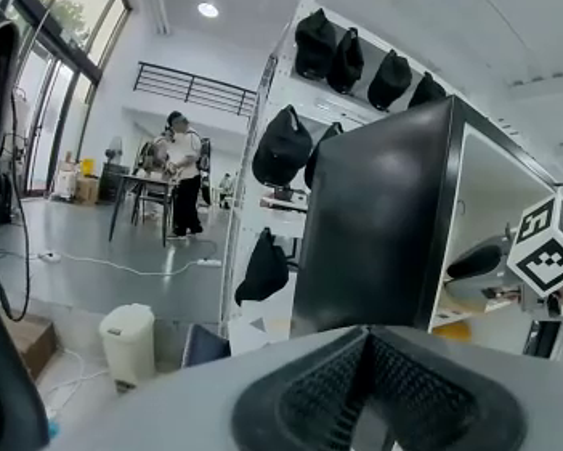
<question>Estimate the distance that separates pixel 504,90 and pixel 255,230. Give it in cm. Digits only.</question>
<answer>318.9</answer>
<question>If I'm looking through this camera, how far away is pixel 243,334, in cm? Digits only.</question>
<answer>64.0</answer>
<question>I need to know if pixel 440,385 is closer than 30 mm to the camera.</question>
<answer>nope</answer>
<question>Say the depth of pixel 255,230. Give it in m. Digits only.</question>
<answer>0.851</answer>
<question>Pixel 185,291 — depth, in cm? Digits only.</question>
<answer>209.4</answer>
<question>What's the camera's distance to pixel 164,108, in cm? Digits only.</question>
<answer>574.4</answer>
